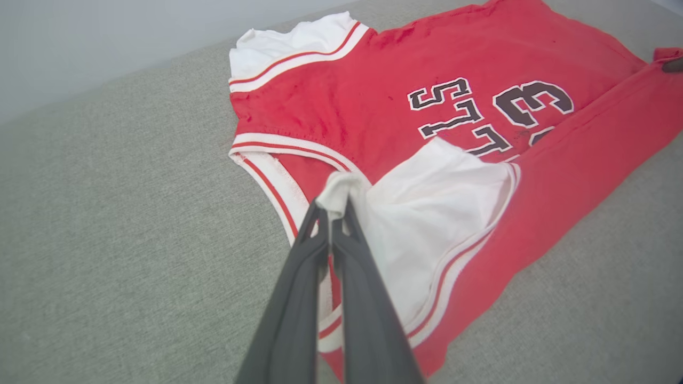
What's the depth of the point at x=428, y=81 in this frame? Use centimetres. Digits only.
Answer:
25.3
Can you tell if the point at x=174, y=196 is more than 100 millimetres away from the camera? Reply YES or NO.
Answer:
YES
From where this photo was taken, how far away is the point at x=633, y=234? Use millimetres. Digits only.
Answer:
191
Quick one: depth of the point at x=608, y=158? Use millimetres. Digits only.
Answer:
213
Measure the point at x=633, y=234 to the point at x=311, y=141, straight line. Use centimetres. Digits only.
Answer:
26.2
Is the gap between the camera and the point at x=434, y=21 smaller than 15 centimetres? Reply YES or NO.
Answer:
NO
